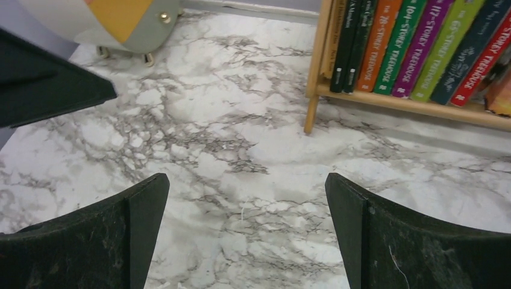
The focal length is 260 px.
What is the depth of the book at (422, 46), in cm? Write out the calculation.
True size ≈ 2.3 cm
Endpoints: (411, 42), (429, 50)
Size in the image = √((429 - 411)² + (50 - 42)²) = 20 px
Depth = focal length · true size / size in the image = 260 · 2.3 / 20 = 29.9 cm
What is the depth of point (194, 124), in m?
0.48
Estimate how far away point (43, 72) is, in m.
0.16
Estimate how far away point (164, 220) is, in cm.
41.9
